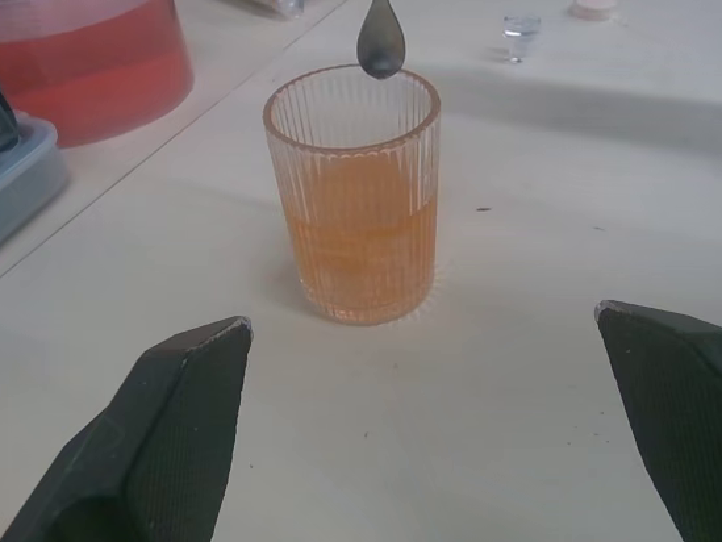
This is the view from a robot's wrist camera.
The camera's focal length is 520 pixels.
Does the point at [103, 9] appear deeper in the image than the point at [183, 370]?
yep
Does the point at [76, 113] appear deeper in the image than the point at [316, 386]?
yep
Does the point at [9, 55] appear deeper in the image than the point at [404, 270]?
yep
